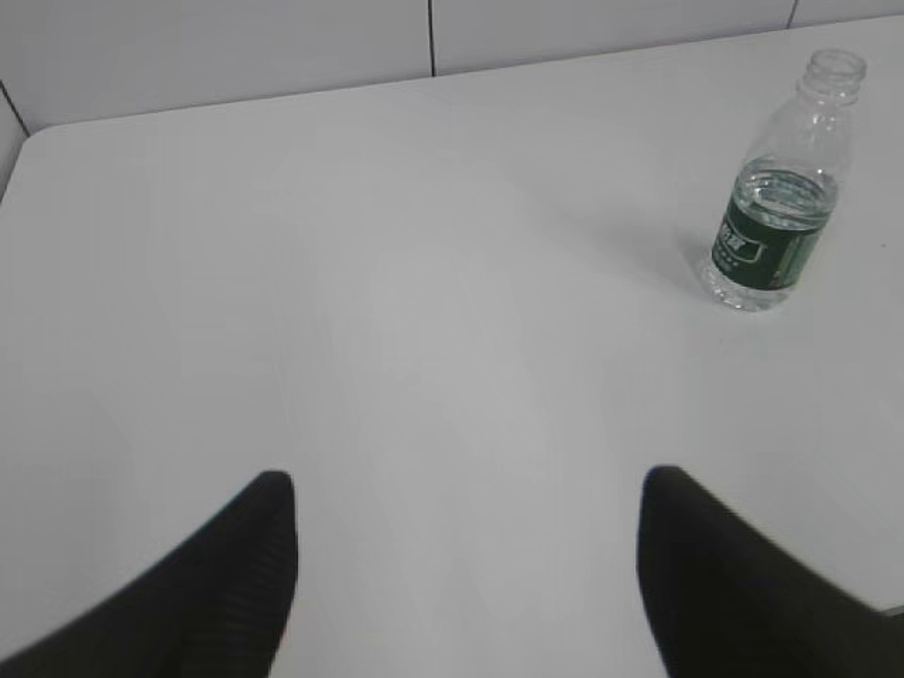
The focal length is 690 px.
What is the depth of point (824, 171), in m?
0.411
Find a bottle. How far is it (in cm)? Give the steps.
Location: (795, 165)
Edge pixels: (738, 309), (842, 50)
Size in the image = sqrt((842 - 738)^2 + (309 - 50)^2) = 279 px
Real size: about 16.9 cm
Depth = focal length * real size / size in the image = 690 * 16.9 / 279 = 41.8 cm
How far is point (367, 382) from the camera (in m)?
0.452
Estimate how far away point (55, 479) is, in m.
0.413
